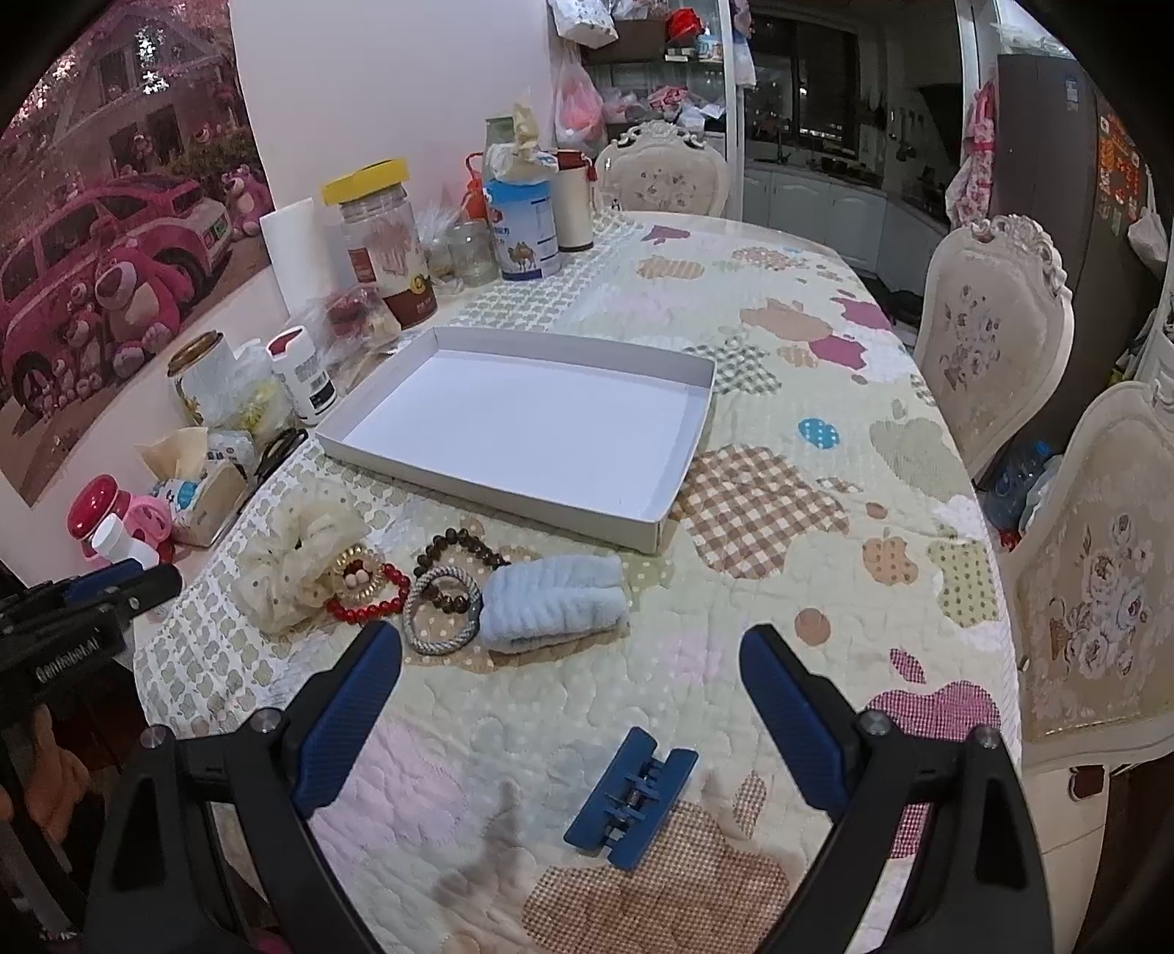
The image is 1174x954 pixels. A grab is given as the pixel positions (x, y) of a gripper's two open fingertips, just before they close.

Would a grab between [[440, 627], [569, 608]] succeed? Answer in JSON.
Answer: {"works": false, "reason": "finger_hits_object"}

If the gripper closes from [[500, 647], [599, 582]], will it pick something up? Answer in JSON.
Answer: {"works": false, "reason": "too_narrow"}

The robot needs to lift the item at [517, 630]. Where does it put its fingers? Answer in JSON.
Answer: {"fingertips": [[555, 552], [570, 682]]}

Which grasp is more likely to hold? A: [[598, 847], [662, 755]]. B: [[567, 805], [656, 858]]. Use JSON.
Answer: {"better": "B", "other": "too_narrow"}

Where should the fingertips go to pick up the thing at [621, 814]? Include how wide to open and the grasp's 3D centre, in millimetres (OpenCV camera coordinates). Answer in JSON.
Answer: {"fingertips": [[581, 776], [682, 824]], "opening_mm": 57, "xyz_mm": [32, 146, 182]}

